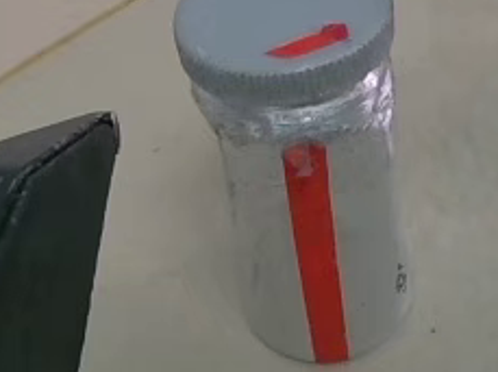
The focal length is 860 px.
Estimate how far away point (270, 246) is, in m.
0.21
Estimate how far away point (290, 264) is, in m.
0.21
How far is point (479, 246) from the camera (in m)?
0.26
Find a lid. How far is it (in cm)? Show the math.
Location: (283, 25)
Edges: (175, 25), (392, 25)
Apparent span = 392 − 175 = 217 px
Physical span ≈ 4.8 cm
Distance = focal length × physical span / apparent span = 860 × 4.8 / 217 = 19.0 cm
